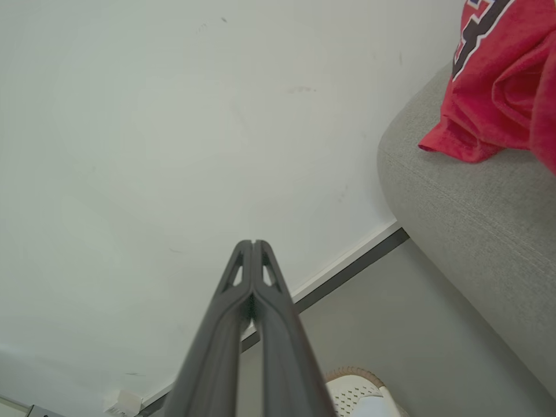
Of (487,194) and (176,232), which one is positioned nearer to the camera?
(487,194)

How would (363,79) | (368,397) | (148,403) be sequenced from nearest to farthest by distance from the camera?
(368,397), (363,79), (148,403)

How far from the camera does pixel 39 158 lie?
508 millimetres

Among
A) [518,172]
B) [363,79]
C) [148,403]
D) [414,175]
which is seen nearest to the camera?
[518,172]

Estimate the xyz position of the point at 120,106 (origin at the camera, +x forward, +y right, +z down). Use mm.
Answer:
(490, -279, -180)

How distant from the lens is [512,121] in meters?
0.22

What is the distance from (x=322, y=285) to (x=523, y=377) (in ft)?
1.35

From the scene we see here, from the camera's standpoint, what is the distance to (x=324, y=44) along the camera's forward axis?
19.27 inches

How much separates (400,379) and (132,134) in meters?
0.66

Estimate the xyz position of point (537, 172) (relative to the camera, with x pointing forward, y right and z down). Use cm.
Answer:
(21.5, 18.8, -2.6)

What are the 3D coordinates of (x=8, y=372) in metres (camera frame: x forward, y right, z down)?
(0.767, -0.856, 0.520)

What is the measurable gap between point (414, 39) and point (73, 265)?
2.724ft

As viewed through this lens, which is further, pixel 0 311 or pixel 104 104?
pixel 0 311

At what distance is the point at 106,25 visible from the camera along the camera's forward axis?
436 millimetres

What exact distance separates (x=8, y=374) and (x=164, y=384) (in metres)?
0.50

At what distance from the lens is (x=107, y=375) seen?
808 millimetres

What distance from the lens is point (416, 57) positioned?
20.30 inches

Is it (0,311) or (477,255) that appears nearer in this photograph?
(477,255)

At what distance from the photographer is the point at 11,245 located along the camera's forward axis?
0.58 metres

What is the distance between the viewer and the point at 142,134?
0.51 meters

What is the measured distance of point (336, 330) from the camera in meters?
0.66

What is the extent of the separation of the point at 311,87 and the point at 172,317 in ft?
2.12

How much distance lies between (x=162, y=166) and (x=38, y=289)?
0.48 metres
